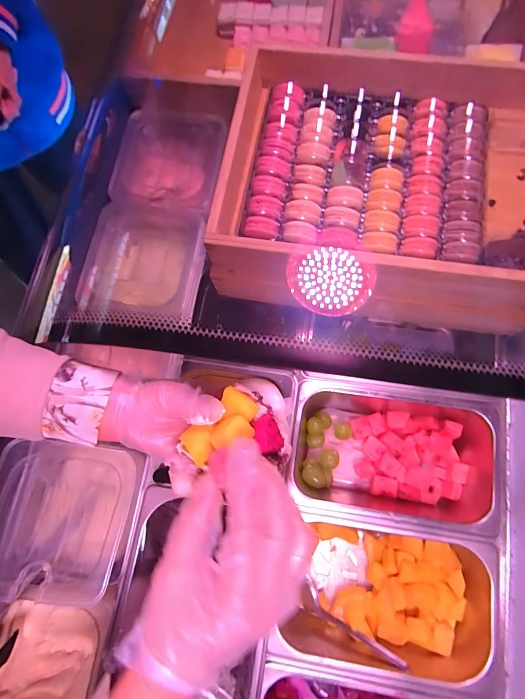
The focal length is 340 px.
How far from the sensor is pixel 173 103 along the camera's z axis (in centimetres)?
57.8

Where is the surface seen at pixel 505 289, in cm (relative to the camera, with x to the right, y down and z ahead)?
(26.3, -6.3, 35.8)

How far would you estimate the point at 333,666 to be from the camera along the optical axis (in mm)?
350

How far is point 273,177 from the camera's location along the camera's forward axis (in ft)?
1.38

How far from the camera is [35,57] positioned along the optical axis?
70.2cm

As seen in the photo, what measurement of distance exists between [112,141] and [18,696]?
2.800 feet

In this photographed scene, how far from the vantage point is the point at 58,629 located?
428mm

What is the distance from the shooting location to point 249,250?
1.285 feet

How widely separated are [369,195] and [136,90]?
421 millimetres

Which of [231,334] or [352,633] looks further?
[352,633]

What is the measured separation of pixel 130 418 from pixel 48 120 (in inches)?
29.21

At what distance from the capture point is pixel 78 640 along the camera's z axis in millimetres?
421

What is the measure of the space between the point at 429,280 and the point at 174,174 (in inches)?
19.49

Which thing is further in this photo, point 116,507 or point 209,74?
point 209,74

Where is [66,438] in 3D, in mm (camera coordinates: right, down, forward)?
(-196, 92, 354)

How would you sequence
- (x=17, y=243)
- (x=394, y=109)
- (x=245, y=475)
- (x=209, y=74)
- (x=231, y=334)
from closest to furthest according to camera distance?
(x=245, y=475) → (x=231, y=334) → (x=394, y=109) → (x=209, y=74) → (x=17, y=243)

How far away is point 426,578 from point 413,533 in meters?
0.07

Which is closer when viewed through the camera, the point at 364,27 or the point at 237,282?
the point at 237,282

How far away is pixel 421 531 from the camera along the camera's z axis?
0.38m

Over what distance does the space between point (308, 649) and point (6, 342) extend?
46.4 centimetres

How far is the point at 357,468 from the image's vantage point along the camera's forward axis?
0.48 metres

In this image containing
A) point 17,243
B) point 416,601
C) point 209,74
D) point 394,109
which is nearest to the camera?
point 416,601

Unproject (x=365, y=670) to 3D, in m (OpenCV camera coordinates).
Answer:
(0.113, 0.355, 0.345)
